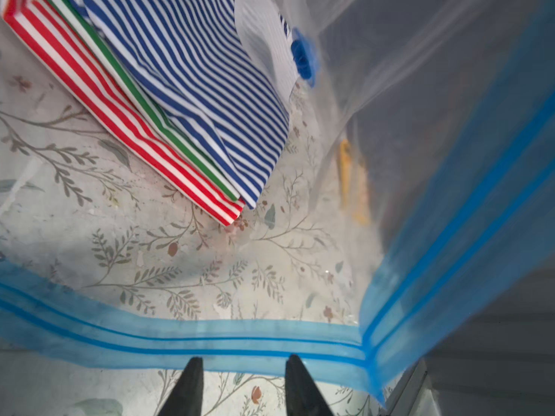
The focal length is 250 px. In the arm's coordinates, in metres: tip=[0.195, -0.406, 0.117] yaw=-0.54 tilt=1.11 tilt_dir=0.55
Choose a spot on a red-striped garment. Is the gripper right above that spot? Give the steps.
Red-striped garment: pixel (36, 22)
Spot straight below the gripper: (138, 363)
Offset right in the image ≈ -0.102 m
Offset up in the image ≈ 0.159 m
Image right, in the arm's axes = (cos(yaw), sin(yaw)) = (cos(-0.54), sin(-0.54)) = (0.858, -0.514)
Image up, in the arm's axes = (-sin(yaw), cos(yaw)) = (0.514, 0.858)
Move = offset right * image right + offset up * image up = -0.102 * (0.858, -0.514) + 0.159 * (0.514, 0.858) = (-0.006, 0.189) m
New position = tip + move = (0.195, -0.406) + (-0.006, 0.189) = (0.189, -0.217) m
Distance to move = sqrt((-0.006)^2 + 0.189^2) = 0.189 m
Lined up (within 0.02 m)? 0.189 >= 0.02, so no
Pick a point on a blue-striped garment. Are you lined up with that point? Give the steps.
Blue-striped garment: pixel (174, 41)
Spot straight below the gripper: (138, 363)
Offset right in the image ≈ -0.033 m, ignoring height (the point only appears right of the landing spot because of the viewpoint)
Offset up in the image ≈ 0.202 m
Image right, in the arm's axes = (cos(yaw), sin(yaw)) = (cos(-0.54), sin(-0.54)) = (0.858, -0.514)
Image up, in the arm's axes = (-sin(yaw), cos(yaw)) = (0.514, 0.858)
Move = offset right * image right + offset up * image up = -0.033 * (0.858, -0.514) + 0.202 * (0.514, 0.858) = (0.076, 0.190) m
New position = tip + move = (0.195, -0.406) + (0.076, 0.190) = (0.271, -0.216) m
Distance to move = sqrt(0.076^2 + 0.190^2) = 0.205 m
Lined up (within 0.02 m)? 0.205 >= 0.02, so no
